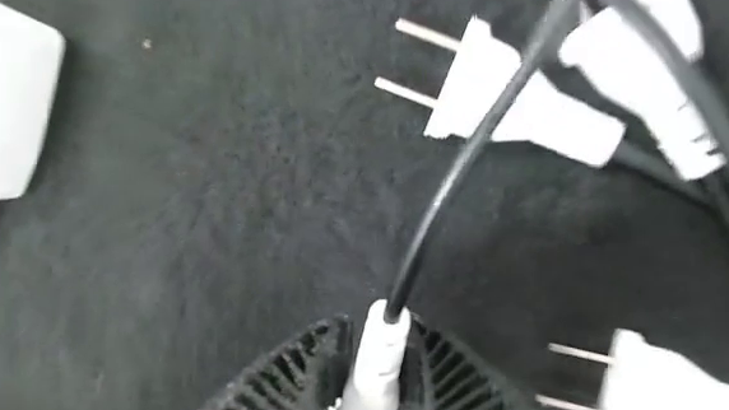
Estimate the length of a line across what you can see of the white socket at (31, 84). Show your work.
Real size ≈ 4.2 cm
Edges: (31, 18), (31, 178)
Size in pixels = 178 − 18 = 160 px
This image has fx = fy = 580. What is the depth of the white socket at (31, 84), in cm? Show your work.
Distance from the camera = focal length × real size ÷ size in pixels = 580 × 4.2 ÷ 160 = 15.2 cm
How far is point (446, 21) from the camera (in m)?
0.126
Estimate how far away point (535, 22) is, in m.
0.122
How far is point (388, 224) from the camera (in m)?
0.137
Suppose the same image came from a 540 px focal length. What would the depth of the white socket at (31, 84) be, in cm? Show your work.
Distance from the camera = focal length × real size ÷ size in pixels = 540 × 4.2 ÷ 160 = 14.2 cm
